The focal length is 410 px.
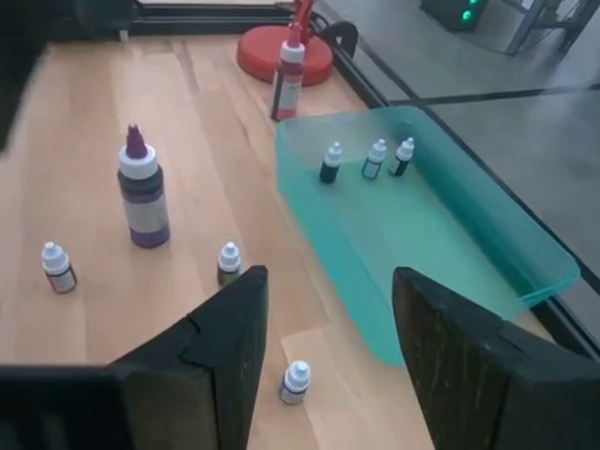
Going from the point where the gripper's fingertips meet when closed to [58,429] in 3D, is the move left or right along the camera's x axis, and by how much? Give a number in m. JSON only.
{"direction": "left", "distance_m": 0.030}

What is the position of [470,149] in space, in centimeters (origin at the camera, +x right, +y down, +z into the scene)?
(86.0, -38.2, 207.3)

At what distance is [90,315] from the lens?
31.4cm

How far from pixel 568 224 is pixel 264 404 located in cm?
193.3

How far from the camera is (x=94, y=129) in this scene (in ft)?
1.51

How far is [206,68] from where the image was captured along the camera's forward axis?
0.59 meters

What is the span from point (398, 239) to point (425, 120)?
0.15 meters

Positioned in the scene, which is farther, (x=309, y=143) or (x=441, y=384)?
(x=309, y=143)

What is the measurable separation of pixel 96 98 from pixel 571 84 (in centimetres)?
322.4

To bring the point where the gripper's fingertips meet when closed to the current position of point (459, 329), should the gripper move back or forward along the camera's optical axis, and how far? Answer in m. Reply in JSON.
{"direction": "back", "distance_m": 0.037}

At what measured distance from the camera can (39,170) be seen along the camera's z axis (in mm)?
405

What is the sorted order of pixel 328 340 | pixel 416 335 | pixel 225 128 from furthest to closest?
pixel 225 128, pixel 328 340, pixel 416 335

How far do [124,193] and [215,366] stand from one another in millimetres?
289

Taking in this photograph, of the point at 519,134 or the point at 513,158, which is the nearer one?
the point at 513,158

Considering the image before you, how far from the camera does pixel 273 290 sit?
1.177 ft

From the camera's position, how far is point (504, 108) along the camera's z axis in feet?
7.96

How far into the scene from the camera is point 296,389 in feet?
0.92

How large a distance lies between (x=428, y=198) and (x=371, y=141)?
9.3 cm

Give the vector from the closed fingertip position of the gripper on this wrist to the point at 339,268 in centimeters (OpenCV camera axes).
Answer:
(2.6, 1.9, 24.3)

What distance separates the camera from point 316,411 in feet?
0.97

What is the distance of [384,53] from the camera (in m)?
2.67

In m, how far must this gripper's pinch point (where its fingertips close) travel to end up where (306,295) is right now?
0.26

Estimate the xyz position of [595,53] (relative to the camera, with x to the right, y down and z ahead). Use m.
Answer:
(2.316, -1.348, 3.220)

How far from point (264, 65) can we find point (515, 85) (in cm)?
262.3

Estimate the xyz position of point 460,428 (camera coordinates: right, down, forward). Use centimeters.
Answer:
(2.8, 3.6, 7.2)

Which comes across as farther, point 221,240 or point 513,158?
point 513,158

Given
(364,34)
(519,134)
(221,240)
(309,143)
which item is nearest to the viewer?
(221,240)
